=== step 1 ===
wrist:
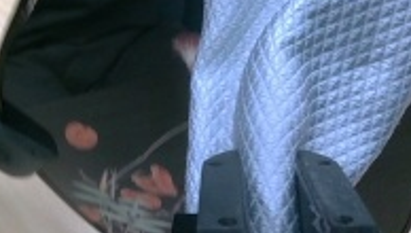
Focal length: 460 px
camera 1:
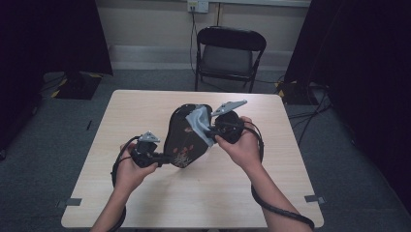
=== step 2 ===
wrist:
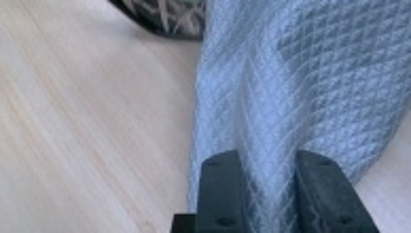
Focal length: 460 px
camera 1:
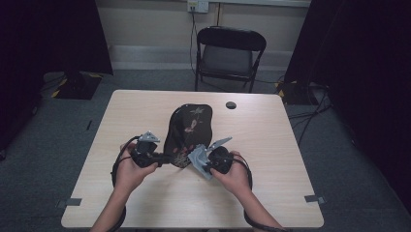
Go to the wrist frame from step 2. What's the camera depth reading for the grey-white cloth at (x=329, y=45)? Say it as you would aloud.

Ten centimetres.

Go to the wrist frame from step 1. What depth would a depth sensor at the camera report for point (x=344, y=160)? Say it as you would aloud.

Ten centimetres.

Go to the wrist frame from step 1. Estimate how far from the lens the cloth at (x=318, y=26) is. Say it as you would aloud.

Ten centimetres.

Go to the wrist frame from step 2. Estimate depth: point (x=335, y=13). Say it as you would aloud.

Ten centimetres.

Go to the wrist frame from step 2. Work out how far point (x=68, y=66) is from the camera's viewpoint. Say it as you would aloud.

Seventeen centimetres.

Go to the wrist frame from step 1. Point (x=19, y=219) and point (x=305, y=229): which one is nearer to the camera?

Point (x=305, y=229).

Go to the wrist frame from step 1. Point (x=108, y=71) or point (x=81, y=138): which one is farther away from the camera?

Point (x=81, y=138).

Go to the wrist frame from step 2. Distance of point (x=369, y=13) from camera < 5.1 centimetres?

No.

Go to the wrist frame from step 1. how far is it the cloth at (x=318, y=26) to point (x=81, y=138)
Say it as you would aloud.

Fourteen centimetres.

